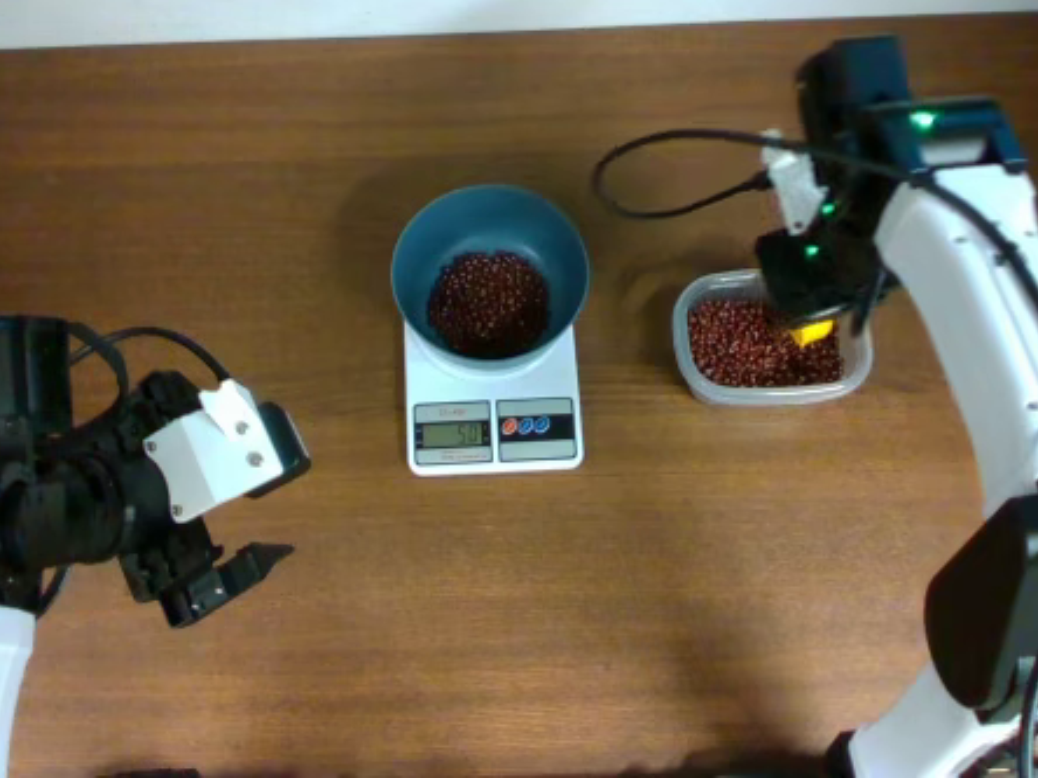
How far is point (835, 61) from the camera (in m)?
0.638
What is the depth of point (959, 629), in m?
0.491
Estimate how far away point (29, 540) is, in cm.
45.3
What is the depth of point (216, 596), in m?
0.602
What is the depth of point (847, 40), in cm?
63.1
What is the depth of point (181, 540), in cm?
58.9
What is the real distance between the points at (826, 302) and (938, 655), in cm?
27.4
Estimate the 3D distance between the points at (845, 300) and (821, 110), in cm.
13.7
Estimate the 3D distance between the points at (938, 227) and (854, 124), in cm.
8.8
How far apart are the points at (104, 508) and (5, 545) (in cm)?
10.4
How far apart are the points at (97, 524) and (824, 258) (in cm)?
46.3
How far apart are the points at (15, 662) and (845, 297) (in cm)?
54.7
